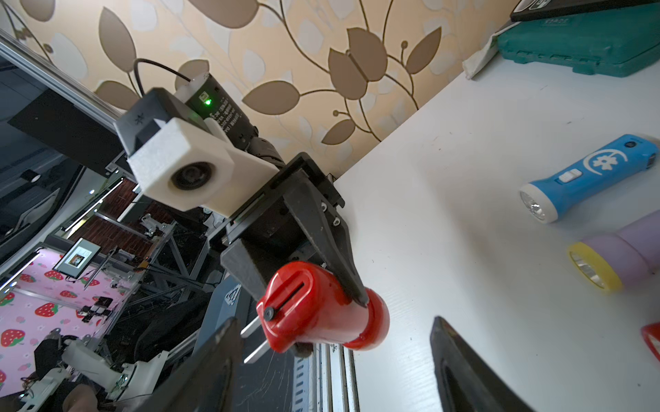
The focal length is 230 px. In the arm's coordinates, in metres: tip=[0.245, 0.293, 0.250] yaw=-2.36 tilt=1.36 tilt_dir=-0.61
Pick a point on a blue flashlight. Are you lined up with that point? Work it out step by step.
Blue flashlight: at (548, 196)
Going straight down, the gripper lands: below the picture
Offset right in the picture ≈ 0.137 m
Offset up in the picture ≈ 0.160 m
Picture right, in the arm's axes = (cos(yaw), sin(yaw)) = (cos(-2.36), sin(-2.36)) = (-0.710, -0.704)
Picture up, in the arm's axes = (-sin(yaw), cos(yaw)) = (0.704, -0.710)
Move = offset right * picture right + offset up * picture up = 0.137 * (-0.710, -0.704) + 0.160 * (0.704, -0.710) = (0.015, -0.210) m
Target = tip + move = (0.245, 0.293) + (0.015, -0.210) = (0.260, 0.083) m
Distance to move = sqrt(0.015^2 + (-0.210)^2) = 0.211 m
Lined up (within 0.02 m)? 0.211 >= 0.02, so no
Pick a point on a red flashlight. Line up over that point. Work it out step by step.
Red flashlight: at (306, 309)
Going straight down, the gripper lands: below the picture
Offset right in the picture ≈ -0.017 m
Offset up in the picture ≈ 0.013 m
Picture right, in the arm's axes = (cos(yaw), sin(yaw)) = (cos(-2.36), sin(-2.36)) = (-0.710, -0.704)
Picture up, in the arm's axes = (-sin(yaw), cos(yaw)) = (0.704, -0.710)
Move = offset right * picture right + offset up * picture up = -0.017 * (-0.710, -0.704) + 0.013 * (0.704, -0.710) = (0.021, 0.003) m
Target = tip + move = (0.245, 0.293) + (0.021, 0.003) = (0.266, 0.296) m
Distance to move = sqrt(0.021^2 + 0.003^2) = 0.021 m
Lined up already (within 0.02 m)? 0.021 >= 0.02, so no
